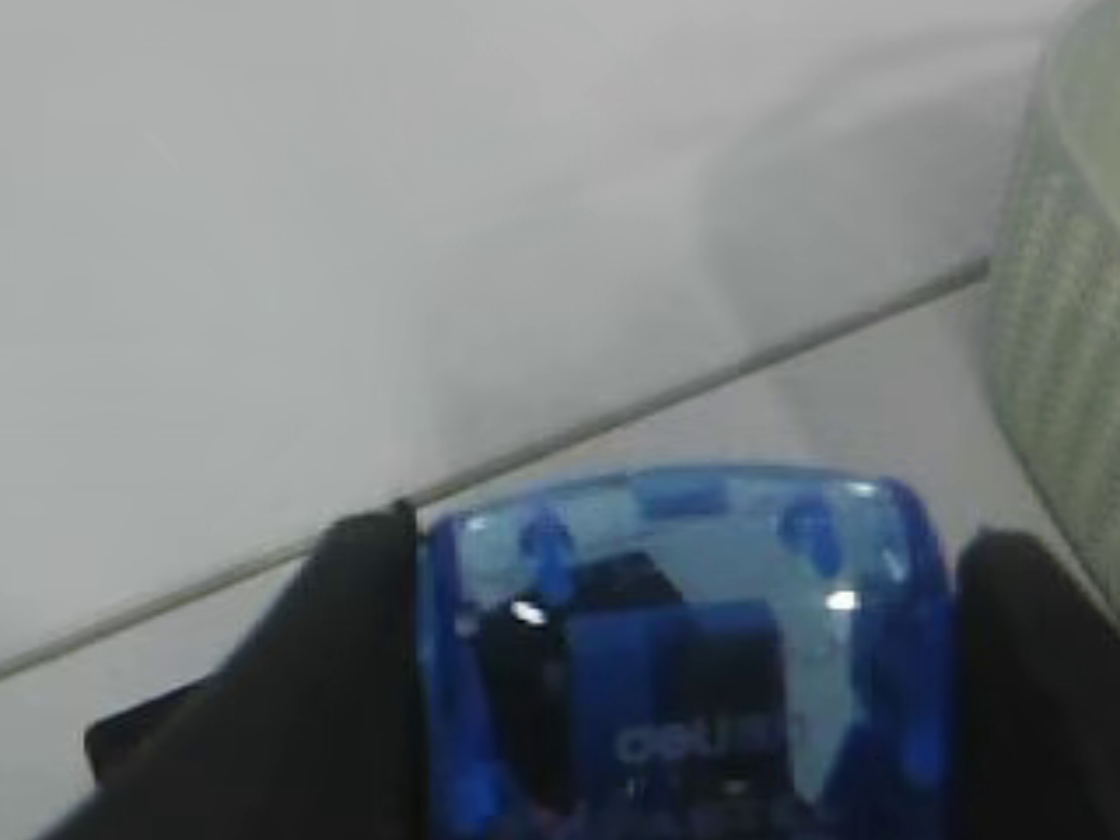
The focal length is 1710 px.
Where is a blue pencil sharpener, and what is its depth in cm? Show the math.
Location: (680, 659)
Edge pixels: (432, 780), (943, 780)
Size in the image = 943 − 432 = 511 px
Physical size ≈ 3.1 cm
Distance from the camera = focal length × physical size ÷ size in the image = 1710 × 3.1 ÷ 511 = 10.4 cm
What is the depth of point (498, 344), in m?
0.365
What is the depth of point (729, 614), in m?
0.104
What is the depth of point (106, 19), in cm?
40.8
